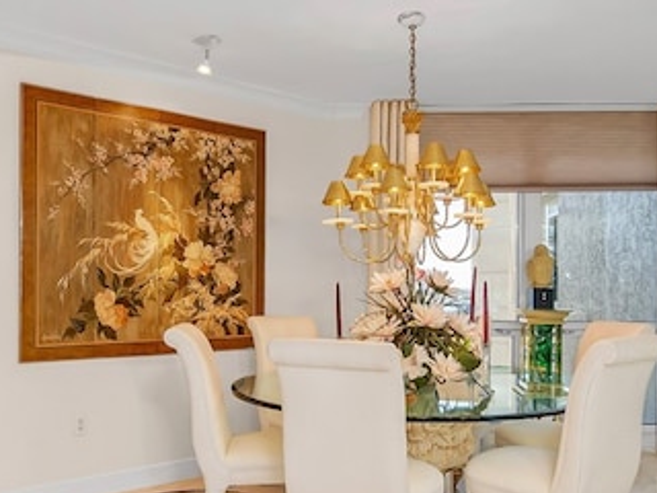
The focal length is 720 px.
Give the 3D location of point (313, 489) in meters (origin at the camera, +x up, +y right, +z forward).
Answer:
(-0.87, -0.06, 2.51)

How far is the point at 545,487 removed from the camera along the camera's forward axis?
2.63m

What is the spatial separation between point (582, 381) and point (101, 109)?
9.82ft

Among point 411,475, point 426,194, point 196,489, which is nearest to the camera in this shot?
point 411,475

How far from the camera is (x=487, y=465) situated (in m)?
2.85

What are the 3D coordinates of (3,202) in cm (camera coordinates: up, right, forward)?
(23, -171, 376)

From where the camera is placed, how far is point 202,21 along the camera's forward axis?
12.0 ft

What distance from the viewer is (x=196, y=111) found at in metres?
4.60

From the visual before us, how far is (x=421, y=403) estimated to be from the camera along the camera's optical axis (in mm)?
2851

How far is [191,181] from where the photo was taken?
4.52 metres

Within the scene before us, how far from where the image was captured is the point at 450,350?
300 centimetres

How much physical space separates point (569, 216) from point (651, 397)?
1499 millimetres

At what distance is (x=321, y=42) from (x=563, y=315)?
2650 mm

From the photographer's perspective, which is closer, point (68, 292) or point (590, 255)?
point (68, 292)

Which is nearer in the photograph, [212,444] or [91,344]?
[212,444]

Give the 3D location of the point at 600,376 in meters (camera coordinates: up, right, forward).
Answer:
(-0.46, 0.95, 2.52)

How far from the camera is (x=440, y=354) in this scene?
9.73 feet

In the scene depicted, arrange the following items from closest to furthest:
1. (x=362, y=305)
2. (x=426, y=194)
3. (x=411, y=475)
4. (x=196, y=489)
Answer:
(x=411, y=475), (x=426, y=194), (x=196, y=489), (x=362, y=305)

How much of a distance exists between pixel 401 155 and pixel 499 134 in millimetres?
753

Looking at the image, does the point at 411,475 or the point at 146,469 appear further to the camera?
the point at 146,469

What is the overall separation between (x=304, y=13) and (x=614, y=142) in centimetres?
285

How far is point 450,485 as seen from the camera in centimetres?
337

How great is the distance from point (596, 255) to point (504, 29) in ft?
7.76
